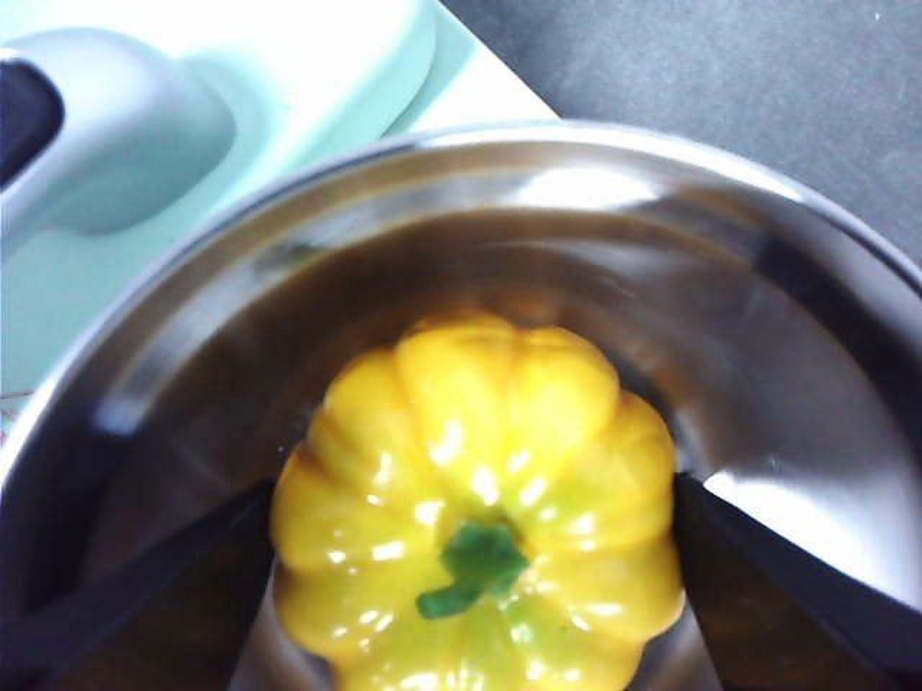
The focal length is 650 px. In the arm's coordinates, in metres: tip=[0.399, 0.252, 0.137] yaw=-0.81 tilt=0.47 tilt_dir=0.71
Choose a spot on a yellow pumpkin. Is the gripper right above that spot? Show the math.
Yellow pumpkin: at (474, 446)
Going straight down, the gripper lands at: (477, 499)
Gap right in the image ≈ -0.002 m
Gap up in the image ≈ 0.011 m
Image right, in the arm's axes = (cos(yaw), sin(yaw)) = (cos(-0.81), sin(-0.81)) = (0.689, -0.724)
Image up, in the arm's axes = (-sin(yaw), cos(yaw)) = (0.724, 0.689)
Move = gap right × image right + gap up × image up = -0.002 × (0.689, -0.724) + 0.011 × (0.724, 0.689) = (0.007, 0.009) m
Target = tip + move = (0.399, 0.252) + (0.007, 0.009) = (0.406, 0.261) m
Length of the move = √(0.007² + 0.009²) = 0.011 m
Lined up (within 0.02 m)? 0.011 < 0.02, so yes
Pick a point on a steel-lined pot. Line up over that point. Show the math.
Steel-lined pot: at (432, 216)
Going straight down, the gripper lands at: (477, 499)
Gap right in the image ≈ -0.010 m
Gap up in the image ≈ 0.046 m
Image right, in the arm's axes = (cos(yaw), sin(yaw)) = (cos(-0.81), sin(-0.81)) = (0.689, -0.724)
Image up, in the arm's axes = (-sin(yaw), cos(yaw)) = (0.724, 0.689)
Move = gap right × image right + gap up × image up = -0.010 × (0.689, -0.724) + 0.046 × (0.724, 0.689) = (0.026, 0.039) m
Target = tip + move = (0.399, 0.252) + (0.026, 0.039) = (0.425, 0.291) m
Length of the move = √(0.026² + 0.039²) = 0.047 m
Lined up already (within 0.02 m)? 0.047 ≥ 0.02, so no
